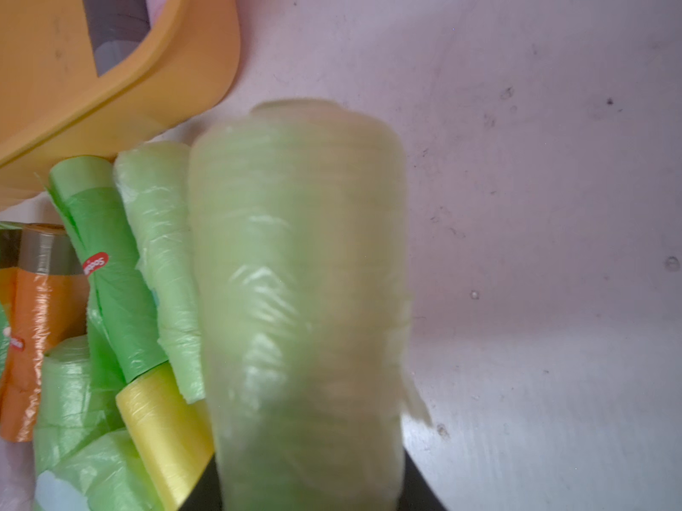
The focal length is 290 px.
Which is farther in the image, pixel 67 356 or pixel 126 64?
pixel 67 356

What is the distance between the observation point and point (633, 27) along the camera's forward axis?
0.489ft

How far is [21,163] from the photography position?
15.8cm

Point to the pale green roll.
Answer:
(300, 288)

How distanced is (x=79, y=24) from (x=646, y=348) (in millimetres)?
426

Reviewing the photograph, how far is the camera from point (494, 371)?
0.521ft

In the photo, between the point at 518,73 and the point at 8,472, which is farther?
the point at 8,472

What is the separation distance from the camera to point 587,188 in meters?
0.15

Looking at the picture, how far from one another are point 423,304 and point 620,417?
0.311ft

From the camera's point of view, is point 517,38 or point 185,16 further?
point 517,38

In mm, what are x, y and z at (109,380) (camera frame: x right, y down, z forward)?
(-145, 73, 163)

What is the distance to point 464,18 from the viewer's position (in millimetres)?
163

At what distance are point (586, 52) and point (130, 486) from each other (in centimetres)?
33.0

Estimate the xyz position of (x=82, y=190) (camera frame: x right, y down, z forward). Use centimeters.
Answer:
(-17.3, -4.0, 17.1)

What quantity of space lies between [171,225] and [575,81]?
215 millimetres

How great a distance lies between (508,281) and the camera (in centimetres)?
15.8

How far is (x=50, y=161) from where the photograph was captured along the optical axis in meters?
0.17

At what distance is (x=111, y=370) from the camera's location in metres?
0.17
